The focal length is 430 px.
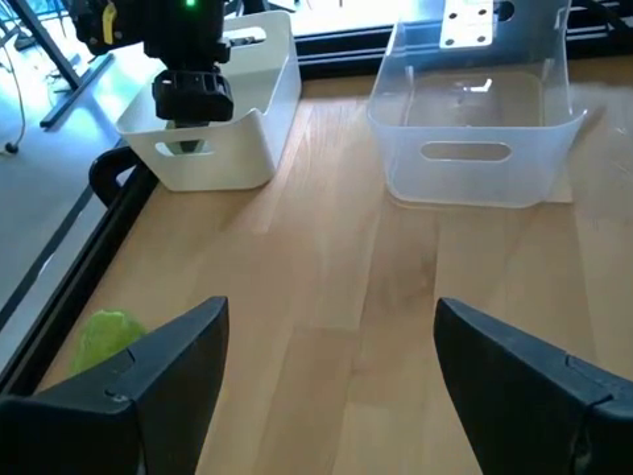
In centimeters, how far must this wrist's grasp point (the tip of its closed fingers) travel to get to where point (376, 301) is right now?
20.1

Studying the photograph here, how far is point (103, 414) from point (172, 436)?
2.2 centimetres

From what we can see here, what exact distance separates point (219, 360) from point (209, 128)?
0.29 m

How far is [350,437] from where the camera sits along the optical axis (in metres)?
0.25

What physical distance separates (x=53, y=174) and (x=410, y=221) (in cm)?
220.9

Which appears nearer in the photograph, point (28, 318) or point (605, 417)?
point (605, 417)

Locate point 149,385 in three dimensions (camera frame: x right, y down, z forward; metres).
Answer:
(-0.025, 0.022, 0.063)

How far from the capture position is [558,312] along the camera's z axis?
27.4 centimetres

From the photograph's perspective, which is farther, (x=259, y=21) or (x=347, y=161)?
(x=259, y=21)

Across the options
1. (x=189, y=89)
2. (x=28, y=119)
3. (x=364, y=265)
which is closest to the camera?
(x=189, y=89)

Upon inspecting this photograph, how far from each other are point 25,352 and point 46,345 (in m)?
0.01

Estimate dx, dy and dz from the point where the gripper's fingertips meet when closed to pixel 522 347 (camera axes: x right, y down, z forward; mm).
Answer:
(32, -1, -33)

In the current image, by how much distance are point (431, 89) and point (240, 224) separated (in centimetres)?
23.9

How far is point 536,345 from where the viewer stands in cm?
7.7

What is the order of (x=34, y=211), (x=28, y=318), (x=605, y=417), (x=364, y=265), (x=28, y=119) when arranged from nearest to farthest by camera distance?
(x=605, y=417)
(x=364, y=265)
(x=28, y=318)
(x=34, y=211)
(x=28, y=119)

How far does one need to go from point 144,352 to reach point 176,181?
1.192ft

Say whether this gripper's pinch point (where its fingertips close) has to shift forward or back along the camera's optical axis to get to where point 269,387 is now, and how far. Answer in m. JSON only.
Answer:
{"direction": "forward", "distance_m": 0.172}

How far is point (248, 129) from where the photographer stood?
35.6 centimetres

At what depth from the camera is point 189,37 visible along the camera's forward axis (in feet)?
1.06

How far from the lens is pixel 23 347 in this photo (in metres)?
0.32

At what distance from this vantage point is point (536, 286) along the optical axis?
0.945 ft

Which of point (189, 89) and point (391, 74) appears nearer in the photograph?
point (189, 89)

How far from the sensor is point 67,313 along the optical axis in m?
0.35

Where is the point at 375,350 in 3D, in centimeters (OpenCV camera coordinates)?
(3.8, 7.5, 28.4)

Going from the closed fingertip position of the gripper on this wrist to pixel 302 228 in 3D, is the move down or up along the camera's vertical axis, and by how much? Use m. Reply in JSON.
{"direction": "up", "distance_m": 0.027}

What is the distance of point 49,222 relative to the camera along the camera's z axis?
71.52 inches

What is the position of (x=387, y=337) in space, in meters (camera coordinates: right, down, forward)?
(0.047, 0.067, 0.287)
